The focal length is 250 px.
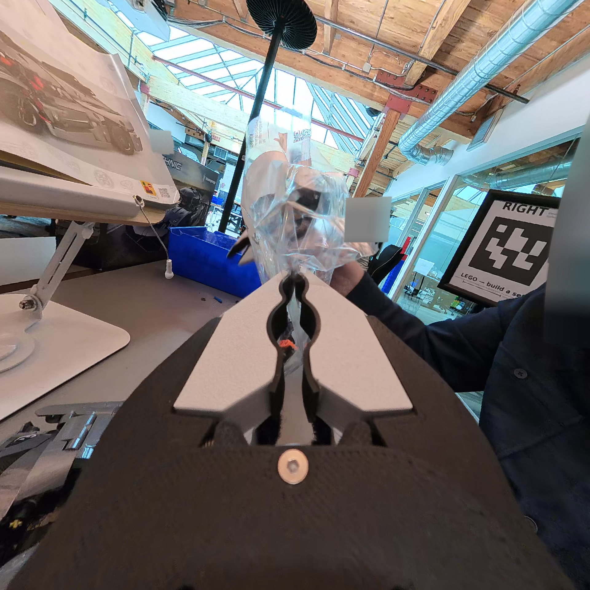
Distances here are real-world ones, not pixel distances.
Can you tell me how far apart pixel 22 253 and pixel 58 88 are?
0.34 meters

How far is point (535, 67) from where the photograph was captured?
9.087ft

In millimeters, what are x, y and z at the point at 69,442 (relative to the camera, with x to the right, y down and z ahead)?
(-135, 88, 148)

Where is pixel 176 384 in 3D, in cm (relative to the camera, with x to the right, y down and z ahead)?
(-3.3, 2.5, 6.9)

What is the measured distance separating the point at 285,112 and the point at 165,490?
185mm

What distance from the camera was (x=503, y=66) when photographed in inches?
78.29

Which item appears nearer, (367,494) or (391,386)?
(367,494)

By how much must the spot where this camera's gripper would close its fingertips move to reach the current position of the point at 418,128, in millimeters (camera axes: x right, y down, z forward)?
(1701, -2273, 3253)

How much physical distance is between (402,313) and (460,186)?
14.282ft

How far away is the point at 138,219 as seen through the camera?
0.930 ft

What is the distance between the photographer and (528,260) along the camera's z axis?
0.65 m

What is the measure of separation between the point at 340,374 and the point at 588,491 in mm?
341

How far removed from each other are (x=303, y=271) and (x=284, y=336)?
42 millimetres

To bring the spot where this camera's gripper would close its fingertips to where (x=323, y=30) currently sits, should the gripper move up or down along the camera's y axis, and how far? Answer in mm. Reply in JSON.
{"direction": "up", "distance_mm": 3508}

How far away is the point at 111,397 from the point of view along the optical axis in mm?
240

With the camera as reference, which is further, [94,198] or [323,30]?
[323,30]

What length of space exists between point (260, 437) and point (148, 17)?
510.8 centimetres

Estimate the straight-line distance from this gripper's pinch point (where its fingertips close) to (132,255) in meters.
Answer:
0.53

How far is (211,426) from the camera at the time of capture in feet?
0.20

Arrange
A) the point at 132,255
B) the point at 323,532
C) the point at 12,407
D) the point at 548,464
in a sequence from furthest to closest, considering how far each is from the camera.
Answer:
the point at 132,255
the point at 548,464
the point at 12,407
the point at 323,532

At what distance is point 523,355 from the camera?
332mm

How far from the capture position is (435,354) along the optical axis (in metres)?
0.44

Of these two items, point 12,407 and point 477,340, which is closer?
point 12,407

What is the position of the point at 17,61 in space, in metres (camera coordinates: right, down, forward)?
(-0.219, -0.184, 0.195)

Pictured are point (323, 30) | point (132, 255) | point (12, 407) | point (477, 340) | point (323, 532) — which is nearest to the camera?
point (323, 532)

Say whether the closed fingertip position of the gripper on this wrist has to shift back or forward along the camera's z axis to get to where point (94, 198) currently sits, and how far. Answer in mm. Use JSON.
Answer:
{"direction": "forward", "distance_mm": 66}

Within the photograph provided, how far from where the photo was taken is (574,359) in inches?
11.19
